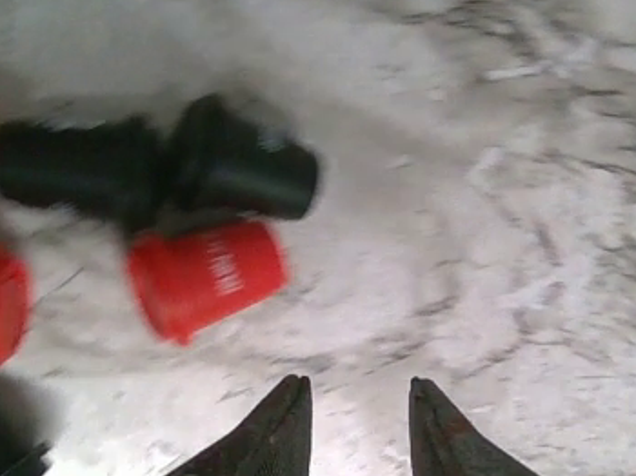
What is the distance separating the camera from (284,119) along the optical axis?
24.4 cm

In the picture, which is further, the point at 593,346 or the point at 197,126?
the point at 593,346

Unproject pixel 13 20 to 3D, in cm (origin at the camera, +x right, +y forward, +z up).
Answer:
(-8.9, 22.2, 6.4)

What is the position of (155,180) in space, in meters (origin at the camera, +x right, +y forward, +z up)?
(-0.045, 0.206, 0.016)

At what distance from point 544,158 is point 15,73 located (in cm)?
18.2

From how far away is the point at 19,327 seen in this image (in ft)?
0.703

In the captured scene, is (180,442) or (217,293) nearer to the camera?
(217,293)

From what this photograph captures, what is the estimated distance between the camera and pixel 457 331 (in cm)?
26.5

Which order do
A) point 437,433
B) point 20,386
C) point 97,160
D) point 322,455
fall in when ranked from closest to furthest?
point 437,433 < point 97,160 < point 20,386 < point 322,455

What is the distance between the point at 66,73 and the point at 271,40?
0.065 m

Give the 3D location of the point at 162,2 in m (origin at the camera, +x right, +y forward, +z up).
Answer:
(-0.048, 0.232, 0.073)

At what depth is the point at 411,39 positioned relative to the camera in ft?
0.827

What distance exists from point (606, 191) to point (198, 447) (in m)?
0.183

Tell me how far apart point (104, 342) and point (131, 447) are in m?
0.038

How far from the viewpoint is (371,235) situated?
0.254 meters

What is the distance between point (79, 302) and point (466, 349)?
13.9 centimetres

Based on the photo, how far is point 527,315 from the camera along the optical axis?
272 millimetres

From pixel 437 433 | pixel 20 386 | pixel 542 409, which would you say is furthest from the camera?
pixel 542 409

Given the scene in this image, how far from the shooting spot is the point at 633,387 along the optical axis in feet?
0.942

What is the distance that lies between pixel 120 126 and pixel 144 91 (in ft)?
0.098

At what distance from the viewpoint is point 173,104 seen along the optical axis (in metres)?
0.235

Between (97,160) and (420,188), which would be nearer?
(97,160)

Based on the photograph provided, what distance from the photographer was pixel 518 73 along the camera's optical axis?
0.862ft
